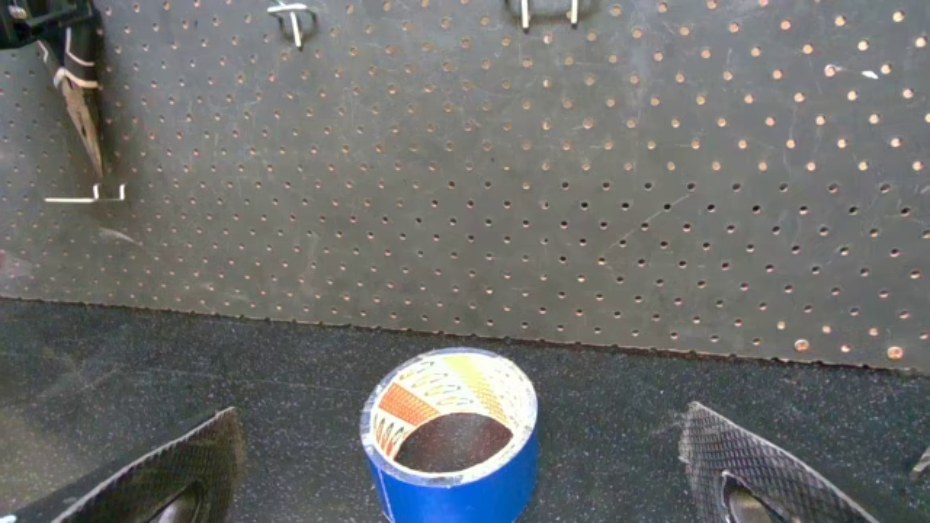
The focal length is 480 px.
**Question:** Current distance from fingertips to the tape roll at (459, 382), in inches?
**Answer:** Right now, the tape roll is 7.3 inches from the gripper tips.

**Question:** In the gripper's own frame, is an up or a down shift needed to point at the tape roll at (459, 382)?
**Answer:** In the gripper's frame, pointing straight at the tape roll at (459, 382) requires the gripper to move down.

